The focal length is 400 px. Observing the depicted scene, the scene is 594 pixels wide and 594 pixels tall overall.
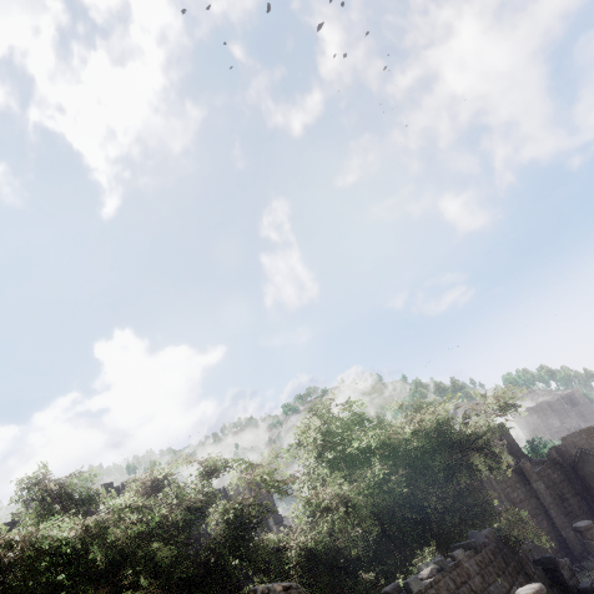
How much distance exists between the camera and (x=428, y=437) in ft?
52.8

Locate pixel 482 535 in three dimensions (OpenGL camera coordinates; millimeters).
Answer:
(6305, -8408, -14685)

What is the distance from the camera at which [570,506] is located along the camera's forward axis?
4020cm

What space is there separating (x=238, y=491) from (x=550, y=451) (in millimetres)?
32568

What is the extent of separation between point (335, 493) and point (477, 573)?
476 centimetres

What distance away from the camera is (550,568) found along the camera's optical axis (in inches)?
664

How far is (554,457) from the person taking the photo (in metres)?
43.0

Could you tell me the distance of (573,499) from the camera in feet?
134

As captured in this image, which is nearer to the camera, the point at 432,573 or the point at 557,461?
the point at 432,573

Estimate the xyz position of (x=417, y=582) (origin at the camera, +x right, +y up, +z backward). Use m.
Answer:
(3.03, -7.48, -10.80)

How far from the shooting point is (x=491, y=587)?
43.0ft

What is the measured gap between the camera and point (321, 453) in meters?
17.2

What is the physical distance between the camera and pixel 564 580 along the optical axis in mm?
16569

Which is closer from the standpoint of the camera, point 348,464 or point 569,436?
point 348,464

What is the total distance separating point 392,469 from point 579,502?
35166 millimetres

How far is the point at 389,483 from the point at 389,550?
2.97 metres

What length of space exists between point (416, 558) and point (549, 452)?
1378 inches

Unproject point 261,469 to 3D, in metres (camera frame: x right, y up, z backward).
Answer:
(-1.09, -4.92, -11.19)

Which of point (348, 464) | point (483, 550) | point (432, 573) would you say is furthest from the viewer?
point (348, 464)

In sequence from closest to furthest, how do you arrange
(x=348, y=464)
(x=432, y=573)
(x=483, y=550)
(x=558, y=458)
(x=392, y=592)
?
(x=392, y=592)
(x=432, y=573)
(x=483, y=550)
(x=348, y=464)
(x=558, y=458)

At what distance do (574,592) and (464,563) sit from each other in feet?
23.6

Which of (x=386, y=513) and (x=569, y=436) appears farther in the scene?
(x=569, y=436)

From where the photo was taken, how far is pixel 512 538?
599 inches
